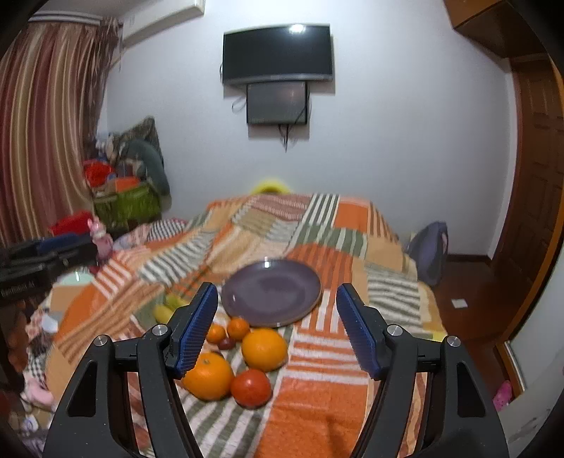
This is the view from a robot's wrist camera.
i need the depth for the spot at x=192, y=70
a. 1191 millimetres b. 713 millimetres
a.
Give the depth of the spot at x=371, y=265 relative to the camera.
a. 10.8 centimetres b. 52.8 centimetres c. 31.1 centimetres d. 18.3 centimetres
b.
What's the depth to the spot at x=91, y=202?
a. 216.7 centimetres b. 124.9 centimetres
b.
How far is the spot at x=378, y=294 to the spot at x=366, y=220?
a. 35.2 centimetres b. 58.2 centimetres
a.
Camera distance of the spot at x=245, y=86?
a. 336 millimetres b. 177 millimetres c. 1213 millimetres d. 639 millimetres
c.
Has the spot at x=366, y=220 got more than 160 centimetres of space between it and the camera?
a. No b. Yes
a.
